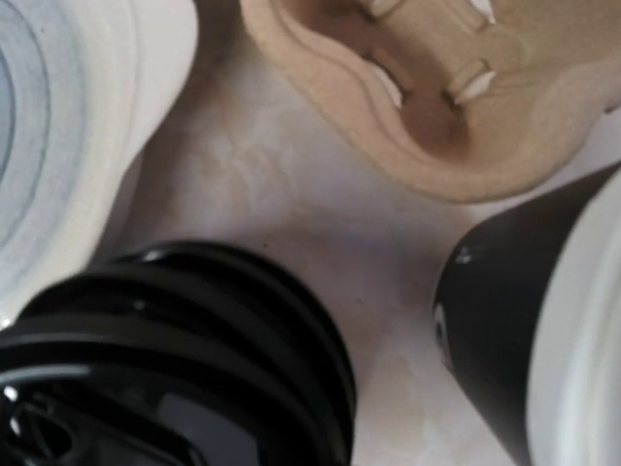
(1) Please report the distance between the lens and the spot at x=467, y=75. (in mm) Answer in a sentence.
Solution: Relative to the camera, the spot at x=467, y=75 sits at a depth of 158 millimeters.
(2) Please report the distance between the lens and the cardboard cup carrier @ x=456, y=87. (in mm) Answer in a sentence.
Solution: Relative to the camera, the cardboard cup carrier @ x=456, y=87 sits at a depth of 158 millimeters.
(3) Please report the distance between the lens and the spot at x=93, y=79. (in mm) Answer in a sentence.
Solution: Relative to the camera, the spot at x=93, y=79 sits at a depth of 146 millimeters.
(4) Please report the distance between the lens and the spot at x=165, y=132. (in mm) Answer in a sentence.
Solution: Relative to the camera, the spot at x=165, y=132 sits at a depth of 158 millimeters.
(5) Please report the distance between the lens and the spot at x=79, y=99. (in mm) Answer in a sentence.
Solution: Relative to the camera, the spot at x=79, y=99 sits at a depth of 147 millimeters.
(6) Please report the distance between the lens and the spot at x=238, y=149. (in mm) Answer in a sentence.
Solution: Relative to the camera, the spot at x=238, y=149 sits at a depth of 158 millimeters.
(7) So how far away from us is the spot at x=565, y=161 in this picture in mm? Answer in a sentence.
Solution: By my estimate, the spot at x=565, y=161 is 117 millimeters from the camera.
